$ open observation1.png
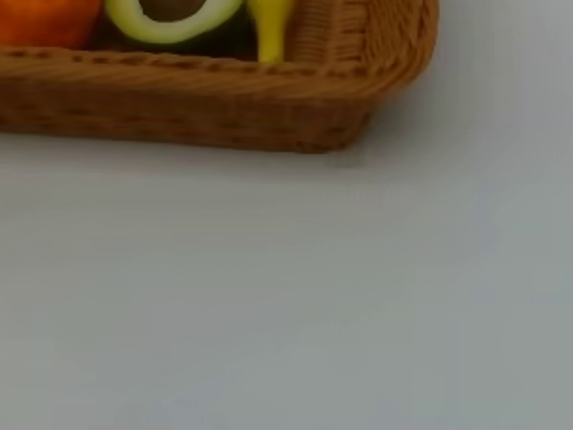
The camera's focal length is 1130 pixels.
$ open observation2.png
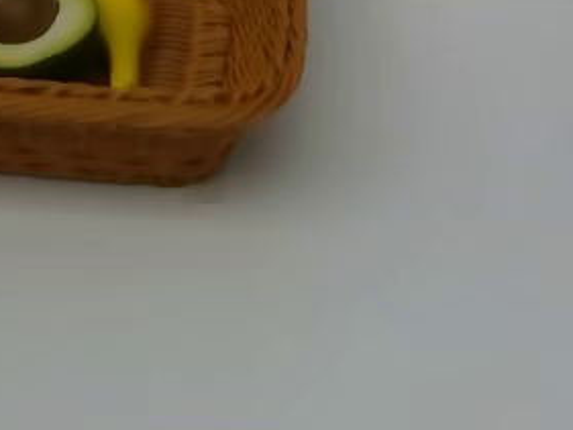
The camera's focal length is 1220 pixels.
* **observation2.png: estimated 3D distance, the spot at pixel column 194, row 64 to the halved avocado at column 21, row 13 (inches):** 4.1
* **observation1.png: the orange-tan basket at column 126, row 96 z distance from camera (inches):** 20.8
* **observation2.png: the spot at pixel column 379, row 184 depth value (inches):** 22.8
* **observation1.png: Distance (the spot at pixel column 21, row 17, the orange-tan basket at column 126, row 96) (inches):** 2.8
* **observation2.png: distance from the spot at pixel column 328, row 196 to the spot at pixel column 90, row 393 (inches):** 6.2
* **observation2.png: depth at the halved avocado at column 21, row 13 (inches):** 22.0
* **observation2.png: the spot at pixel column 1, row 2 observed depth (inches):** 22.1
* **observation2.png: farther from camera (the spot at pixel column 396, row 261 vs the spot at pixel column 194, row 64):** spot at pixel column 194, row 64
